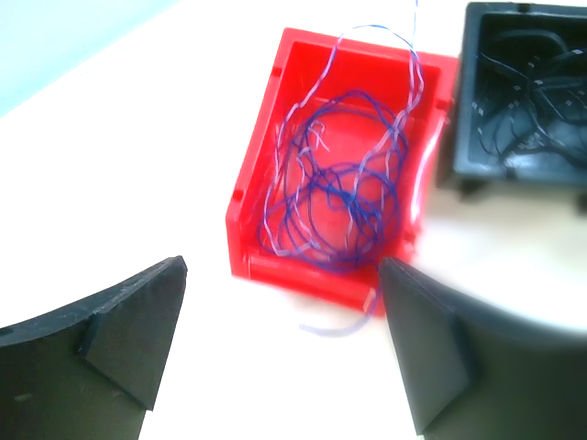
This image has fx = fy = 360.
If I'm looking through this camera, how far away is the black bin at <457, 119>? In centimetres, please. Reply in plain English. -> The depth at the black bin at <457, 119> is 23 centimeters.
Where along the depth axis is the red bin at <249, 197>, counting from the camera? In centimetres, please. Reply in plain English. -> The depth of the red bin at <249, 197> is 25 centimeters.
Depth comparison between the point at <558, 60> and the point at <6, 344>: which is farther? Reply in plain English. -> Of the point at <558, 60> and the point at <6, 344>, the one farther from the camera is the point at <558, 60>.
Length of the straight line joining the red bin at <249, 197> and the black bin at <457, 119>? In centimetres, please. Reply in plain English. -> In the real scene, the red bin at <249, 197> and the black bin at <457, 119> are separated by 15 centimeters, point to point.
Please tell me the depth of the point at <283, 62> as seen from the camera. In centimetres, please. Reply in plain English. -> The point at <283, 62> has a depth from the camera of 25 centimeters.
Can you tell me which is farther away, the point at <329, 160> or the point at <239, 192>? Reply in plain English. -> Comparing the point at <329, 160> with the point at <239, 192>, the object at greater depth is the point at <329, 160>.
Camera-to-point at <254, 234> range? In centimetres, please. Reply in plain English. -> From the lens, the point at <254, 234> is about 28 centimeters away.
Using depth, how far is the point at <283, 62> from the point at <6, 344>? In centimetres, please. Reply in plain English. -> The distance of the point at <283, 62> from the point at <6, 344> is about 23 centimeters.
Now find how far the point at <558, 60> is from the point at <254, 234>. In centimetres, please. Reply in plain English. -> Going straight from the point at <254, 234> to the point at <558, 60> covers 25 centimeters.
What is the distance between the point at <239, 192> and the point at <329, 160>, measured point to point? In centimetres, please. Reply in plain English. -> The direct distance between the point at <239, 192> and the point at <329, 160> works out to 10 centimeters.
